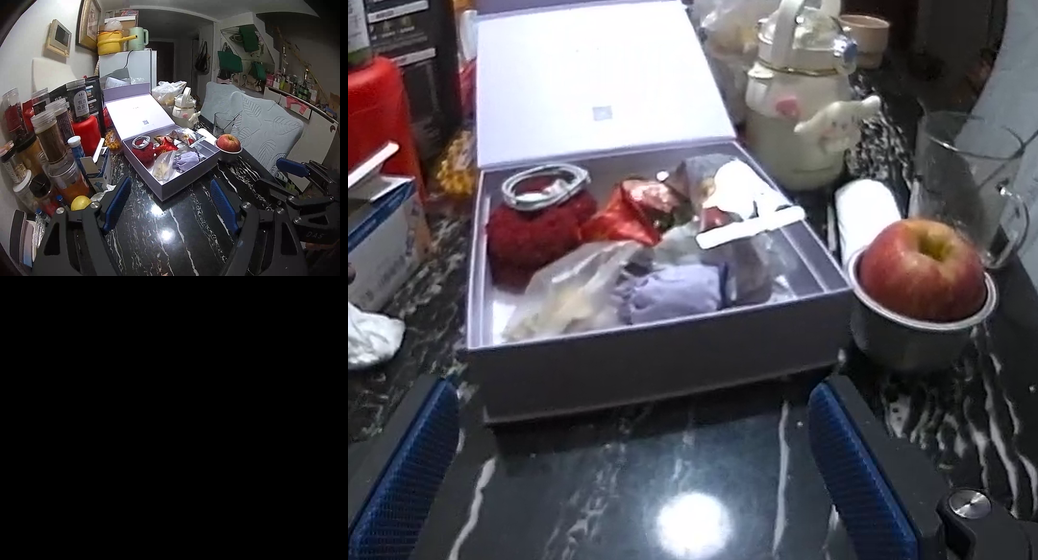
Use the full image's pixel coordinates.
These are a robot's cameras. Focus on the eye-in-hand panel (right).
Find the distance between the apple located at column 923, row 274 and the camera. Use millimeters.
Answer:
313mm
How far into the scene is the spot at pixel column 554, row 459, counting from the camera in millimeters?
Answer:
305mm
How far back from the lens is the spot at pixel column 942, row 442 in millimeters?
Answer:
313mm
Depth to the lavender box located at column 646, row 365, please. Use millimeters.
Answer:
324mm
